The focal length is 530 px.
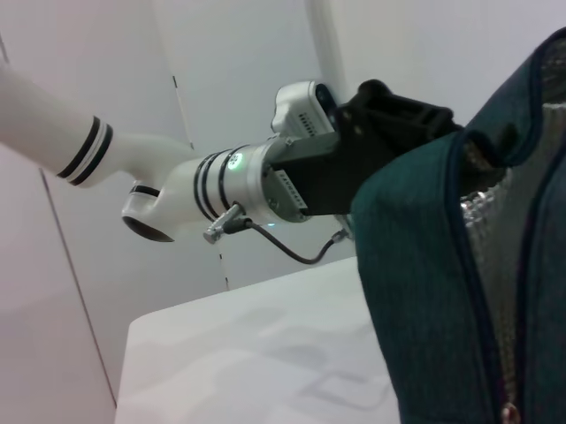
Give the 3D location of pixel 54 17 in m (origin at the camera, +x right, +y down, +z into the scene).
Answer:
(-0.580, -0.486, 1.338)

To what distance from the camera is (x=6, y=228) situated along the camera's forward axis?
1411mm

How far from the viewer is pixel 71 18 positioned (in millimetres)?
1344

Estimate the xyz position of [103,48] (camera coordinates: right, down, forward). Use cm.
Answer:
(-47.1, -42.0, 137.0)

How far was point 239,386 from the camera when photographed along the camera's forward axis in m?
0.444

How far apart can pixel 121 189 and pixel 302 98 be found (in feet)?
3.808

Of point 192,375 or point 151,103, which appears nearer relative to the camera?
point 192,375

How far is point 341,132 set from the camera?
0.915ft

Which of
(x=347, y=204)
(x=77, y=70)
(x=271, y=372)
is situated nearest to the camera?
(x=347, y=204)

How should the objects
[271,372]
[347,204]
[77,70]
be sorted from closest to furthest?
[347,204]
[271,372]
[77,70]

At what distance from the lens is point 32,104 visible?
0.394 meters

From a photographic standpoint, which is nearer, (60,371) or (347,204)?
(347,204)

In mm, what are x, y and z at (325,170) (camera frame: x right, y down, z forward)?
(21, -25, 307)

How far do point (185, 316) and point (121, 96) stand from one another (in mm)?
927

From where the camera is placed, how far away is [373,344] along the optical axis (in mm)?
469

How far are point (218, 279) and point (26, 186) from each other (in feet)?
1.852

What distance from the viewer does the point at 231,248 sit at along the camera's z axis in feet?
5.011

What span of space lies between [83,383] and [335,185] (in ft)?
4.713

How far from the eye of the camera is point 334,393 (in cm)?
40.5

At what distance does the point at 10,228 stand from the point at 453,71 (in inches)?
45.80

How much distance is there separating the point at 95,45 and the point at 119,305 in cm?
69.8

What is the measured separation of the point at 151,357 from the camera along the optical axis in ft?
1.777

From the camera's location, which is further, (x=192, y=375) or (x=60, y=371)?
(x=60, y=371)
